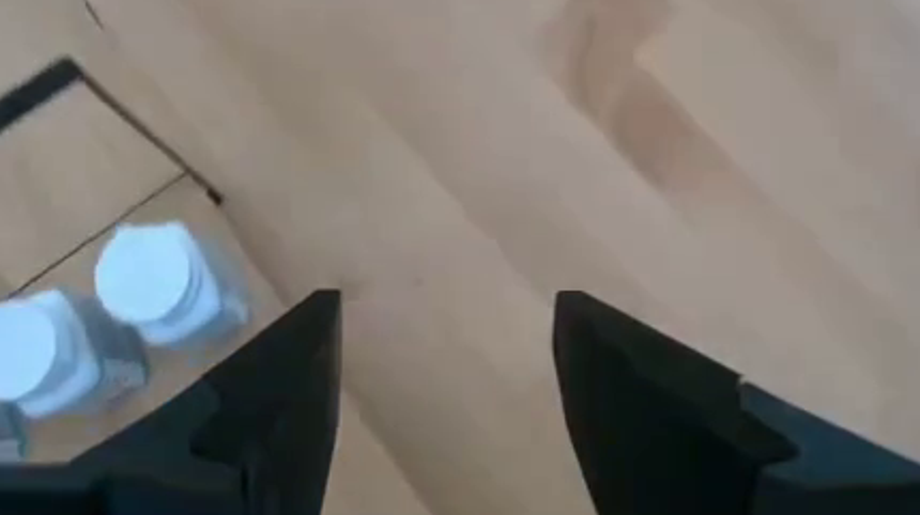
Q: Would you be wrong to say the white cap at pixel [148, 278] is in neither the centre nor the left of the picture?
(A) yes
(B) no
A: A
Q: Looking at this photo directly, which side of the picture is the white cap at pixel [148, 278] on, left or right?
(A) left
(B) right
A: A
